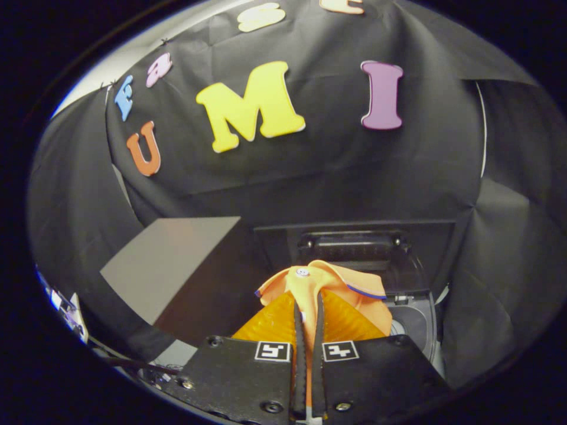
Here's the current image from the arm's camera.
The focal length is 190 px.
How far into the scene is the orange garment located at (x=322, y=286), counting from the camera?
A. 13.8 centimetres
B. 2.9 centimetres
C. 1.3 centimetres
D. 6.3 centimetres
A.

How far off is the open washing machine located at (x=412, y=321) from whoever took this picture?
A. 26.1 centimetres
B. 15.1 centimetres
A.

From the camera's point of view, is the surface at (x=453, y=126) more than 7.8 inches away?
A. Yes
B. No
A.

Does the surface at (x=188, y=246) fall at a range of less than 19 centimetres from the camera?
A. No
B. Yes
A.

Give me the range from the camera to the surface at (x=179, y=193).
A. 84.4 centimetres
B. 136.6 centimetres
A.

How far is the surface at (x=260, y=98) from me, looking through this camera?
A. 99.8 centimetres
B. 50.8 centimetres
B.

